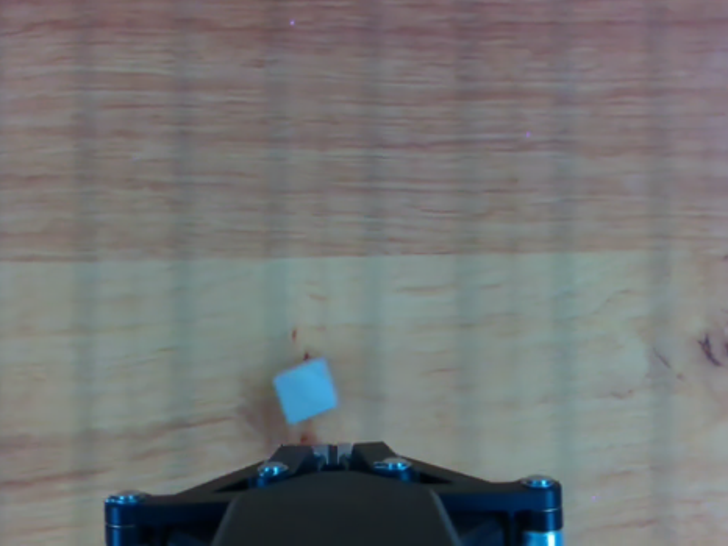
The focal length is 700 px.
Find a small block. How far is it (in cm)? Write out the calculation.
Location: (303, 384)
Edges: (280, 399), (332, 381)
Apparent size = sqrt((332 - 280)^2 + (399 - 381)^2) = 55 px
Actual size ≈ 2.3 cm
Depth = focal length * actual size / apparent size = 700 * 2.3 / 55 = 29.3 cm
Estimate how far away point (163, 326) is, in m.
0.298
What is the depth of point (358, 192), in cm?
29.8
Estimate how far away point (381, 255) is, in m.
0.298
